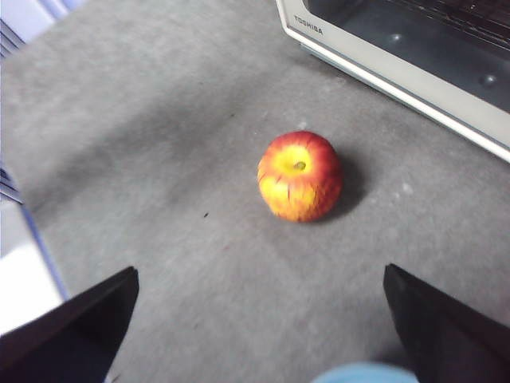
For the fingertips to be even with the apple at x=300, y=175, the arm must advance 161 mm.
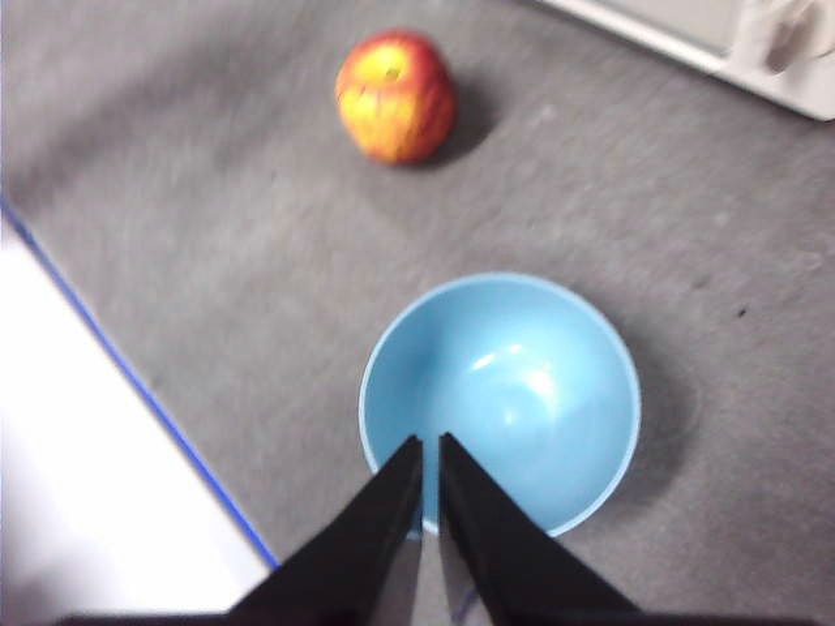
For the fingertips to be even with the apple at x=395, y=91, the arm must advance 249 mm.
